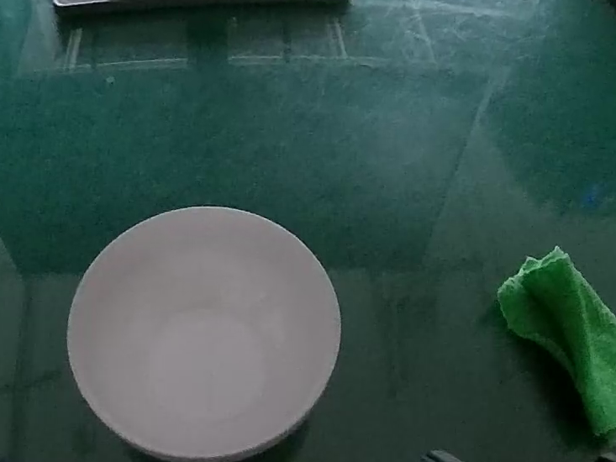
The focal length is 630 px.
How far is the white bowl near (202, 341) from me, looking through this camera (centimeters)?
I'd say 25 centimeters.
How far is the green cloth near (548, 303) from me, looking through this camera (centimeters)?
I'd say 28 centimeters.
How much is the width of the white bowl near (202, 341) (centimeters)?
11 centimeters wide.
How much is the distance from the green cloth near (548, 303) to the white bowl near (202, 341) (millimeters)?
174 millimeters or so.
